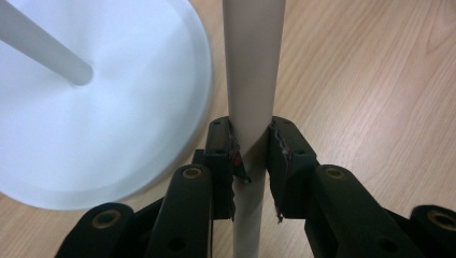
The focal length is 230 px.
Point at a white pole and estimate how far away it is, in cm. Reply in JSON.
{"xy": [23, 34], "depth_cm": 12.9}
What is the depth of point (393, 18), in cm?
19.1
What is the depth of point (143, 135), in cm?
17.6
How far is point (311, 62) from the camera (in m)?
0.188
